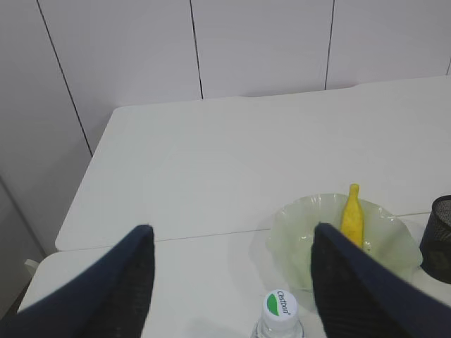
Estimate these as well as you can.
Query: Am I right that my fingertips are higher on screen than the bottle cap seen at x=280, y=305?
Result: Yes.
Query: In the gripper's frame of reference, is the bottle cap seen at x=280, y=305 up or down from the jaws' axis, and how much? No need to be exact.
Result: 16 centimeters down.
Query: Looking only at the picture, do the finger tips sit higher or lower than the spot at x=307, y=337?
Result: Higher.
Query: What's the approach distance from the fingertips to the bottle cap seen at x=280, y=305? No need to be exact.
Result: Approx. 14 centimeters.
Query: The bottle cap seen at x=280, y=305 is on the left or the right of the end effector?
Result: Right.
